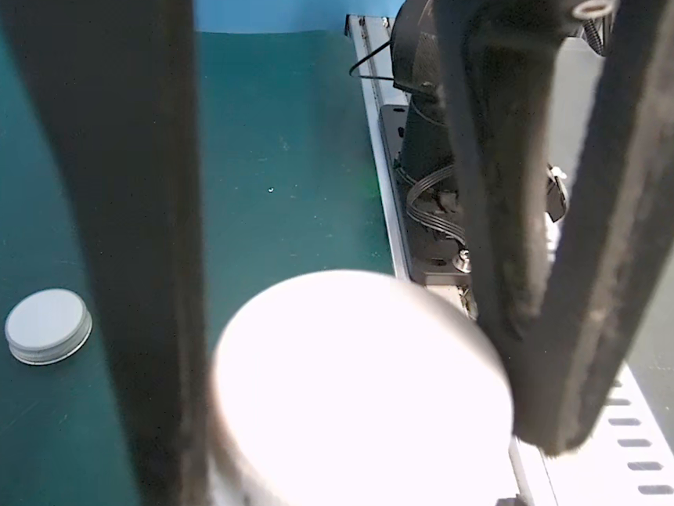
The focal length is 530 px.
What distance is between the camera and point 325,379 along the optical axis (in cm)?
6.9

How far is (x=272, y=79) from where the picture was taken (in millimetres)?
482

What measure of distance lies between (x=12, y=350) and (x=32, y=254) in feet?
0.217

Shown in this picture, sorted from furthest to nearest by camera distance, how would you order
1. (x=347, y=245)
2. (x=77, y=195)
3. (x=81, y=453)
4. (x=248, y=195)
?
(x=248, y=195)
(x=347, y=245)
(x=81, y=453)
(x=77, y=195)

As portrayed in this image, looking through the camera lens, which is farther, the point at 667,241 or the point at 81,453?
the point at 81,453

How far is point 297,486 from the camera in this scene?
6.0 cm

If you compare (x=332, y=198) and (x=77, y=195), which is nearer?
(x=77, y=195)

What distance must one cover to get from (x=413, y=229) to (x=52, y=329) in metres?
0.217

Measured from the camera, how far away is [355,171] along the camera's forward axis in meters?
0.400

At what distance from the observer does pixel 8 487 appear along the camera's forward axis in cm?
23.2

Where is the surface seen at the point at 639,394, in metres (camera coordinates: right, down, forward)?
(0.166, 0.072, 0.293)

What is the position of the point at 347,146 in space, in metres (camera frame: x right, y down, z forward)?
(0.008, -0.080, 0.420)

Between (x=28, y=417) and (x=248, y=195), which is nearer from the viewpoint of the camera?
(x=28, y=417)

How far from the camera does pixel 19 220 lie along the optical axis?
1.096 ft

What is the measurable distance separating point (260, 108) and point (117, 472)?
11.47 inches

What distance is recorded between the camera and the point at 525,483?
0.837ft

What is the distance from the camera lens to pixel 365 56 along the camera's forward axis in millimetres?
505

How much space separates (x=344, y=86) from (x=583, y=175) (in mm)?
446

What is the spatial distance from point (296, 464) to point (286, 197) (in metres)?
0.317

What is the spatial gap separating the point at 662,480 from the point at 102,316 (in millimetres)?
289

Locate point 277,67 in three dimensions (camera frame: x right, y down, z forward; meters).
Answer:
(-0.058, -0.166, 0.495)

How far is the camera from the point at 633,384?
296mm

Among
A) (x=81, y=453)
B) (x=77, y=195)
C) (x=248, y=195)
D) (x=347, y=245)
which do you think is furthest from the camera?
(x=248, y=195)
